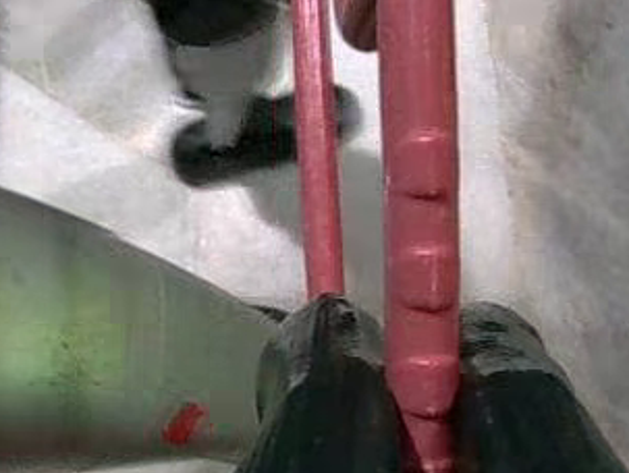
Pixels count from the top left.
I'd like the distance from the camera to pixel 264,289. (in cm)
Looks like 77.2 centimetres.
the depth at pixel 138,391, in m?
Roughly 0.258 metres from the viewpoint.
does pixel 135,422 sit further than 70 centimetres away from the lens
no
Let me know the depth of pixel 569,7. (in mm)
The depth is 812 millimetres.
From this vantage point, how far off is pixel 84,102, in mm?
835 millimetres.
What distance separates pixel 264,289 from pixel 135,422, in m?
I get 0.511 metres.
